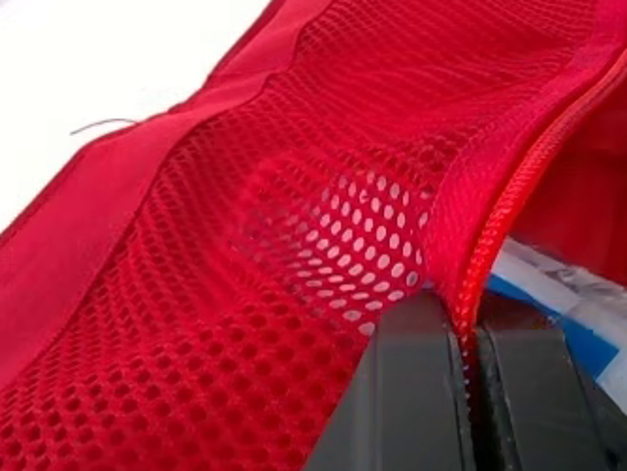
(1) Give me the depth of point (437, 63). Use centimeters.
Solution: 19.3 centimeters.
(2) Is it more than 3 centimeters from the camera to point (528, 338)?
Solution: Yes.
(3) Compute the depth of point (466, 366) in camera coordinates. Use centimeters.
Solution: 7.7 centimeters.
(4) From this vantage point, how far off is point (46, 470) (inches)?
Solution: 4.8 inches.
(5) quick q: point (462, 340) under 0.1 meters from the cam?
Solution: Yes.
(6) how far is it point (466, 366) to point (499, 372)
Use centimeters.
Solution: 0.8 centimeters.
